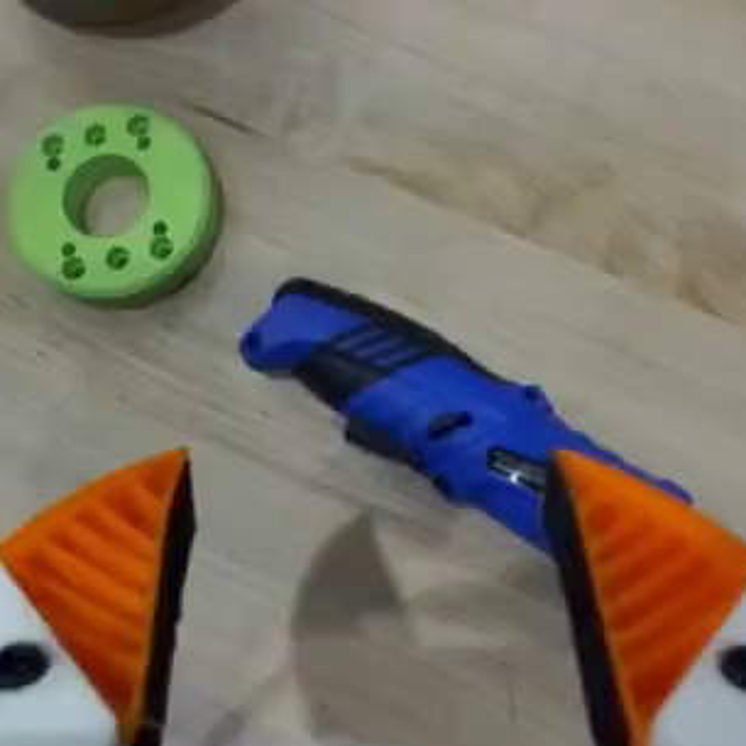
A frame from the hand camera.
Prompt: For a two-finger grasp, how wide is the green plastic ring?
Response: 3.6 in

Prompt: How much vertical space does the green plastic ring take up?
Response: 0.8 in

